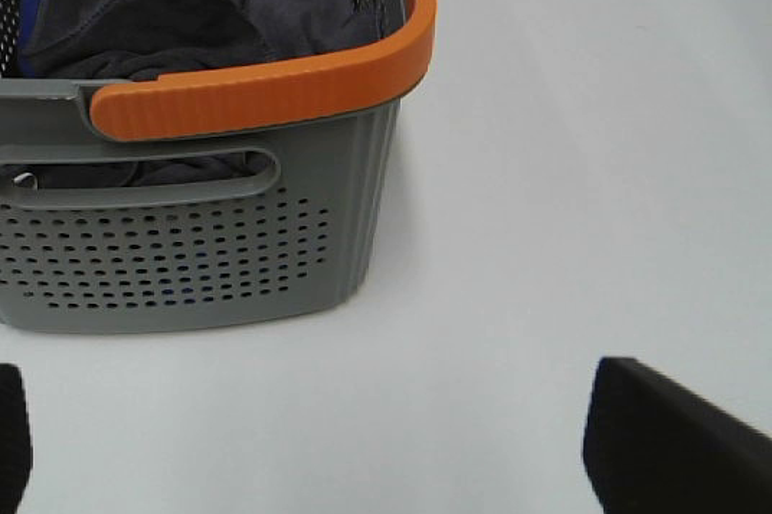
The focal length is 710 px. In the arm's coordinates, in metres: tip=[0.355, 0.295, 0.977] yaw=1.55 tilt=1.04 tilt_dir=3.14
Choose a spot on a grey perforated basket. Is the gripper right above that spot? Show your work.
Grey perforated basket: pixel (271, 245)
Going straight down, the gripper lands: below the image
Gap right in the image ~ -0.017 m
Gap up in the image ~ 0.162 m
Image right, in the arm's axes = (cos(yaw), sin(yaw)) = (cos(1.55), sin(1.55)) = (0.021, 1.000)
Image up, in the arm's axes = (-sin(yaw), cos(yaw)) = (-1.000, 0.021)
Move = gap right * image right + gap up * image up = -0.017 * (0.021, 1.000) + 0.162 * (-1.000, 0.021) = (-0.162, -0.014) m
Goal = tip + move = (0.355, 0.295) + (-0.162, -0.014) = (0.193, 0.281) m
Distance to move = sqrt((-0.162)**2 + (-0.014)**2) = 0.163 m
Lined up (within 0.02 m)? 0.163 >= 0.02, so no
